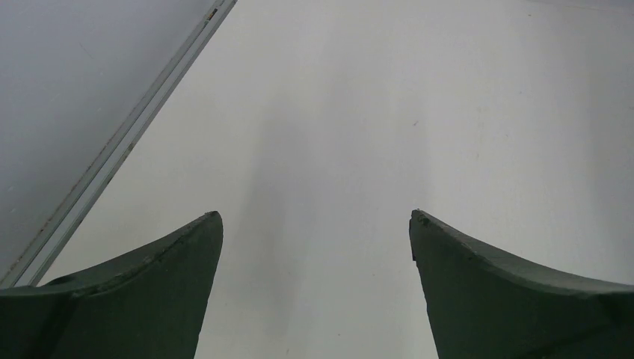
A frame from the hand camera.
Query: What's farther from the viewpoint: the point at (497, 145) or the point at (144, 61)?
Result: the point at (144, 61)
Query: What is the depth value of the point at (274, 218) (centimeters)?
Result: 24.8 centimeters
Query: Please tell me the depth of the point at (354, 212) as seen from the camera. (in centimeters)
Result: 25.0 centimeters
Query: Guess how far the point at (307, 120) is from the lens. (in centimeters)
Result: 30.1 centimeters
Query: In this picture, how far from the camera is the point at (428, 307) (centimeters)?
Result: 12.6 centimeters
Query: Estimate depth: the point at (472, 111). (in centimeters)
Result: 30.9 centimeters
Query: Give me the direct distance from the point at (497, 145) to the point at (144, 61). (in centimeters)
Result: 38.6 centimeters
